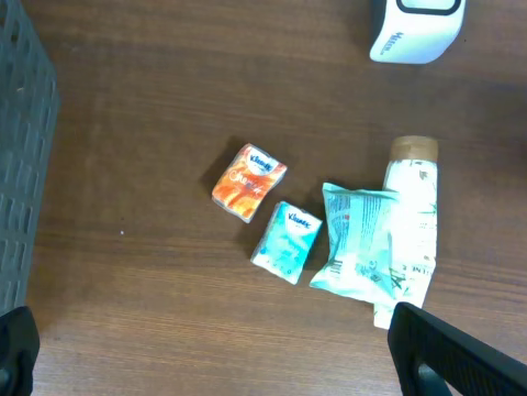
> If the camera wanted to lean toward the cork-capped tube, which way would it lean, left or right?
right
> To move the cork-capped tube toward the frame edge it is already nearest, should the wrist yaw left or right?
left
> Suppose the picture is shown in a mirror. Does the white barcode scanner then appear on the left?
yes
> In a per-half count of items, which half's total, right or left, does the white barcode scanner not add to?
left
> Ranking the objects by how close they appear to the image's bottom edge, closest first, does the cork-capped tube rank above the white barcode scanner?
yes
